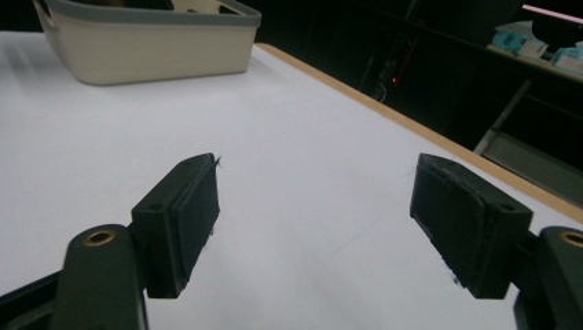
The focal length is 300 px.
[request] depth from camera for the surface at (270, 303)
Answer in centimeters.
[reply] Roughly 18.4 cm.
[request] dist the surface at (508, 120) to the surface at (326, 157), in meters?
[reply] Roughly 1.453 m.
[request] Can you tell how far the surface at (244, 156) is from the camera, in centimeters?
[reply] Roughly 30.2 cm.
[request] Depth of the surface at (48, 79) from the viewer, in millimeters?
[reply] Roughly 339 mm.
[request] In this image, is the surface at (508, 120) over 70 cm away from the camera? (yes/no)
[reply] Yes.
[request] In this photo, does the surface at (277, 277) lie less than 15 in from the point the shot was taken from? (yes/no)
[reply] Yes.
